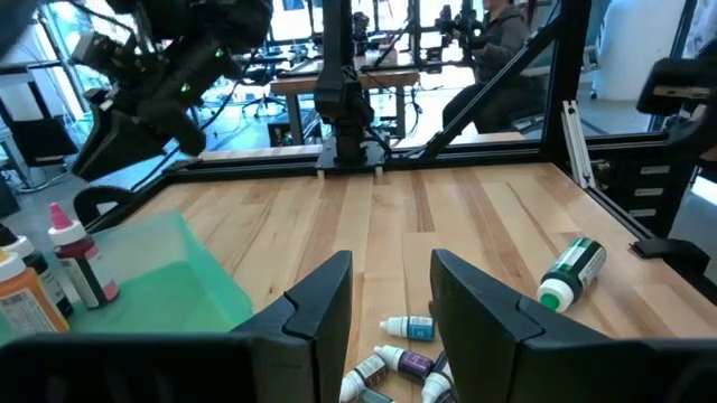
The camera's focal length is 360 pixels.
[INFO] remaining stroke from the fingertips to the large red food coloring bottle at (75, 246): 22.8 centimeters
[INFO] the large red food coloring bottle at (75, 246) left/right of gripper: Left
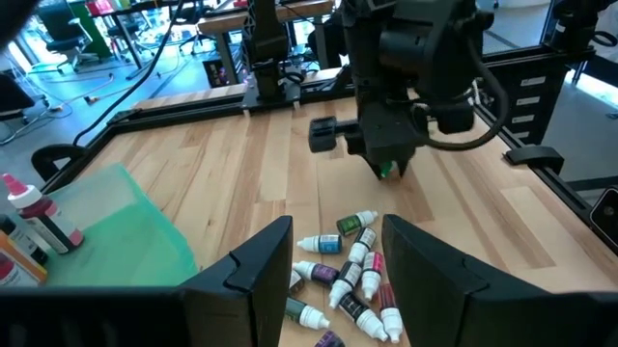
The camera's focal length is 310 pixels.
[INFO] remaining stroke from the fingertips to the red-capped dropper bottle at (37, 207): 23.5 centimeters
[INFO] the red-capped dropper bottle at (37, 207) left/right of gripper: Left
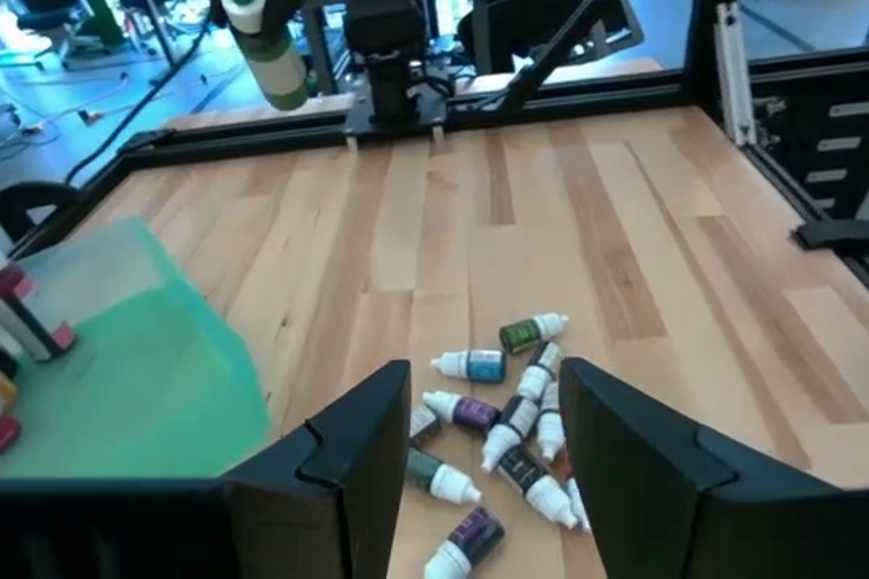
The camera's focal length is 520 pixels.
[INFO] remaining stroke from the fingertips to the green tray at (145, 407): 21.3 centimeters
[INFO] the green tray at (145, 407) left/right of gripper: Left
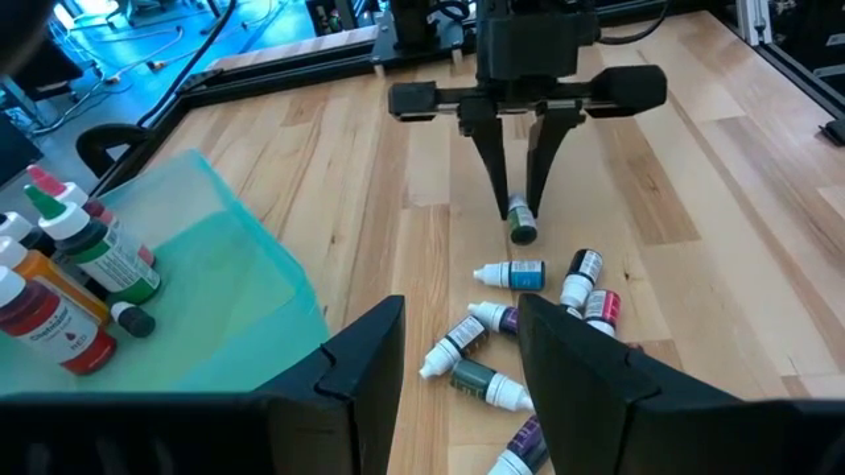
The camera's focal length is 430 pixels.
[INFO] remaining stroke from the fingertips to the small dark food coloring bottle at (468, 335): 12.8 centimeters
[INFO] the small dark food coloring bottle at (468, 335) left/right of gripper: Right
